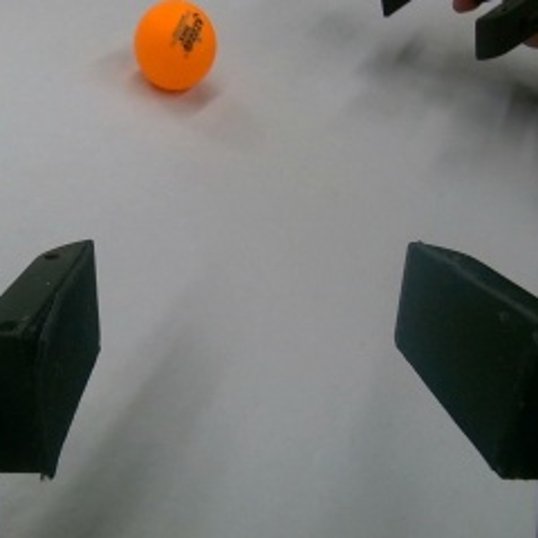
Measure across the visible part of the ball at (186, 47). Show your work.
Actual span ≈ 3.8 cm
Edge pixels: (135, 47), (216, 47)
Span in pixels = 216 - 135 = 81 px
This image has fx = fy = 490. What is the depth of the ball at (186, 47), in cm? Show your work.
Distance from the camera = focal length * actual span / span in pixels = 490 * 3.8 / 81 = 23.0 cm
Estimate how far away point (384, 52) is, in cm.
33.0
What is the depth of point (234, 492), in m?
0.14
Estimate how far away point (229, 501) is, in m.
0.14
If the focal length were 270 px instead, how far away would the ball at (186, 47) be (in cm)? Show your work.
Distance from the camera = focal length * actual span / span in pixels = 270 * 3.8 / 81 = 12.7 cm
